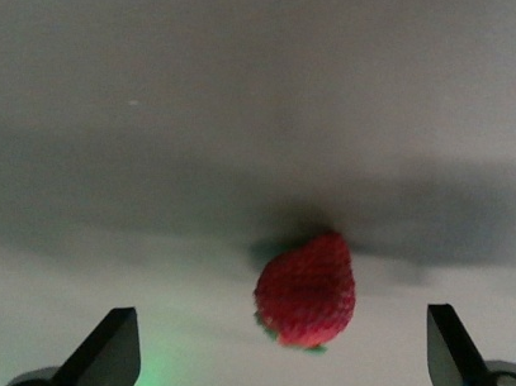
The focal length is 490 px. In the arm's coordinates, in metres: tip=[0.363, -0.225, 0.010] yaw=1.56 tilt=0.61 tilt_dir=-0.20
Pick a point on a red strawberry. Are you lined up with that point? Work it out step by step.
Red strawberry: pixel (306, 286)
Where the gripper would land if lowered vertically: (284, 314)
Gap right in the picture ≈ 0.008 m
Gap up in the picture ≈ 0.019 m
Picture right, in the arm's axes = (cos(yaw), sin(yaw)) = (cos(1.56), sin(1.56)) = (0.011, 1.000)
Picture up, in the arm's axes = (-sin(yaw), cos(yaw)) = (-1.000, 0.011)
Move = gap right × picture right + gap up × picture up = 0.008 × (0.011, 1.000) + 0.019 × (-1.000, 0.011) = (-0.019, 0.008) m
Goal = tip + move = (0.363, -0.225) + (-0.019, 0.008) = (0.344, -0.217) m
Length of the move = √((-0.019)² + 0.008²) = 0.021 m
Lined up (within 0.02 m)? 0.021 ≥ 0.02, so no
